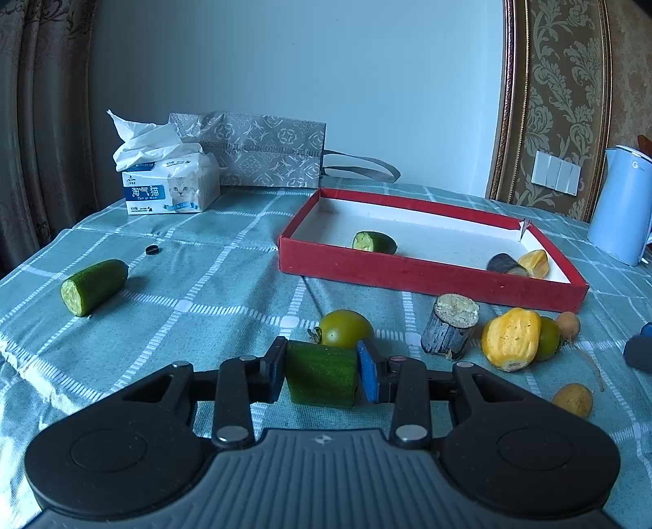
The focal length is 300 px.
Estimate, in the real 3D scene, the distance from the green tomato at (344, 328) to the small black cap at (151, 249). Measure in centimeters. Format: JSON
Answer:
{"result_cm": 23.9}
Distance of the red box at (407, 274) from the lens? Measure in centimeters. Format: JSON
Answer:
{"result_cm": 25.0}
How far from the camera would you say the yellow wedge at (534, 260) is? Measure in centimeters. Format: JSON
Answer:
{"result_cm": 28.3}
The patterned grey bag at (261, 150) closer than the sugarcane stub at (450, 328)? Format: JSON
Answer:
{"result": false}
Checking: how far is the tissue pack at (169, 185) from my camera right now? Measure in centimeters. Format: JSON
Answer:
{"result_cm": 37.4}
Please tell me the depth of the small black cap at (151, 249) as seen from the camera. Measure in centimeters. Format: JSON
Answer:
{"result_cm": 29.5}
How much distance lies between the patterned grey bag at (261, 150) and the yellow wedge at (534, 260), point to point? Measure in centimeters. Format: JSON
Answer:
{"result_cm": 44.8}
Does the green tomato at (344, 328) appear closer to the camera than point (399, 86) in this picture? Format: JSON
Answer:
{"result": true}
